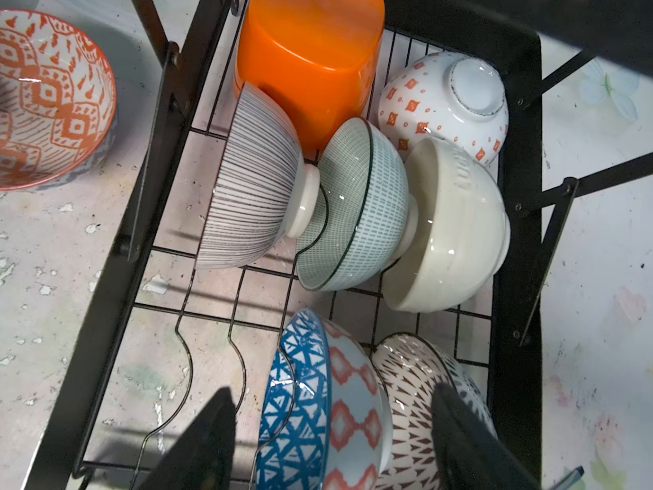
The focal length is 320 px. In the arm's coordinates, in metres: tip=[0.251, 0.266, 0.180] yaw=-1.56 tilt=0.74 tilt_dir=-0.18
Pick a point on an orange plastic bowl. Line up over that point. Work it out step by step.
Orange plastic bowl: at (313, 24)
Spot straight below the gripper: (288, 343)
Offset right in the image ≈ 0.003 m
Offset up in the image ≈ 0.186 m
Image right, in the arm's axes = (cos(yaw), sin(yaw)) = (cos(-1.56), sin(-1.56)) = (0.011, -1.000)
Image up, in the arm's axes = (-sin(yaw), cos(yaw)) = (1.000, 0.011)
Move = offset right * image right + offset up * image up = 0.003 * (0.011, -1.000) + 0.186 * (1.000, 0.011) = (0.186, -0.001) m
New position = tip + move = (0.251, 0.266) + (0.186, -0.001) = (0.437, 0.265) m
Distance to move = sqrt(0.186^2 + (-0.001)^2) = 0.186 m
Lined up before moving (within 0.02 m)? 0.186 >= 0.02, so no
